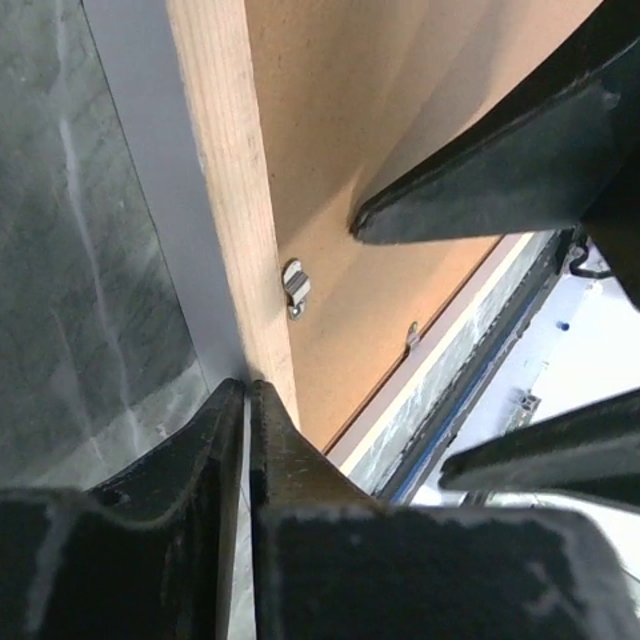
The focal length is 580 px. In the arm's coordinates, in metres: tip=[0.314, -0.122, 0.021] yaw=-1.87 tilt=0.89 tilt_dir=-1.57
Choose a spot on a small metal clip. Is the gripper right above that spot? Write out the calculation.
Small metal clip: at (296, 280)
Where the gripper would land: (199, 362)
Gap right in the picture ≈ 0.025 m
Gap up in the picture ≈ 0.020 m
Picture right, in the arm's axes = (cos(yaw), sin(yaw)) = (cos(-1.87), sin(-1.87)) = (-0.295, -0.956)
Picture up, in the arm's axes = (-sin(yaw), cos(yaw)) = (0.956, -0.295)
Move = gap right × picture right + gap up × picture up = 0.025 × (-0.295, -0.956) + 0.020 × (0.956, -0.295) = (0.012, -0.030) m
New position = tip + move = (0.314, -0.122) + (0.012, -0.030) = (0.326, -0.152) m
Distance to move = √(0.012² + (-0.030)²) = 0.032 m
Lined up (within 0.02 m)? 0.032 ≥ 0.02, so no
